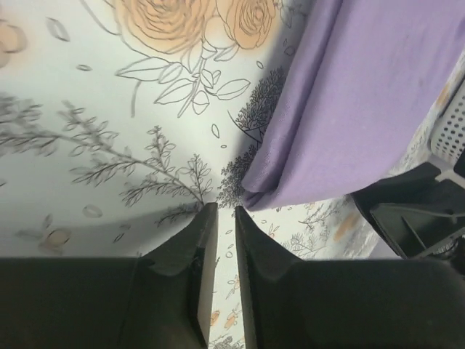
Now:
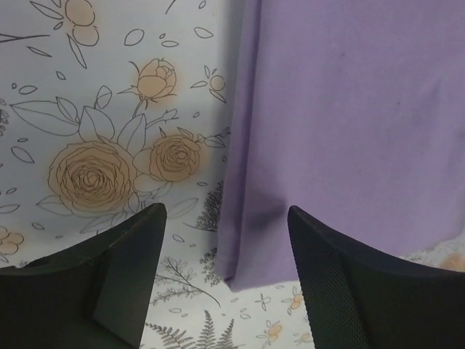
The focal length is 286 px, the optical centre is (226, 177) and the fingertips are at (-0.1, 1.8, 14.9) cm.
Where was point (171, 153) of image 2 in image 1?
[252, 4]
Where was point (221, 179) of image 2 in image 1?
[274, 69]
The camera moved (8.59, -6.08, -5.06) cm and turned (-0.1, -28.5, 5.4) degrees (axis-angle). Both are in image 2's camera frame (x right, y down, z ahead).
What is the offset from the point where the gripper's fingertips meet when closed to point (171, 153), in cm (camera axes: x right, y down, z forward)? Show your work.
Match in image 1: (252, 4)
Lens distortion: small
Without the rotation = (252, 4) rotated by (0.1, 28.5, -5.4) degrees = (395, -37)
Shift in x = 395 − 171 = 224 px
Pixels from centre = 395 − 226 = 169 px
Depth = (focal length × move right − pixels from centre × move ahead) / shift = (286 × 8.59 − 169 × (-5.06)) / 224 = (2456.74 − (-855.14)) / 224 = 3311.88 / 224 = 14.8 cm
Right of the camera = (x − centre x) × depth / focal length = (171 − 226) × 14.8 / 286 = -2.8 cm
Down from the camera = (y − centre y) × depth / focal length = (153 − 177) × 14.8 / 286 = -1.2 cm
Offset = (right, down, depth) − fingertips = (-2.8, -1.2, 14.8) − (-0.1, 1.8, 14.9) = (-2.7, -3.0, -0.1) cm
Would closing now pinch that exact spot? no
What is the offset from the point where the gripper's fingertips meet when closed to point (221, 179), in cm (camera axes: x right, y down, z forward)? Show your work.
Match in image 1: (274, 69)
Lens distortion: small
Without the rotation = (274, 69) rotated by (0.1, 28.5, -5.4) degrees = (435, 30)
Shift in x = 435 − 221 = 214 px
Pixels from centre = 435 − 226 = 209 px
Depth = (focal length × move right − pixels from centre × move ahead) / shift = (286 × 8.59 − 209 × (-5.06)) / 214 = (2456.74 − (-1057.54)) / 214 = 3514.28 / 214 = 16.4 cm
Right of the camera = (x − centre x) × depth / focal length = (221 − 226) × 16.4 / 286 = -0.3 cm
Down from the camera = (y − centre y) × depth / focal length = (179 − 177) × 16.4 / 286 = 0.1 cm
Offset = (right, down, depth) − fingertips = (-0.3, 0.1, 16.4) − (-0.1, 1.8, 14.9) = (-0.2, -1.7, 1.5) cm
Would closing now pinch that exact spot? no
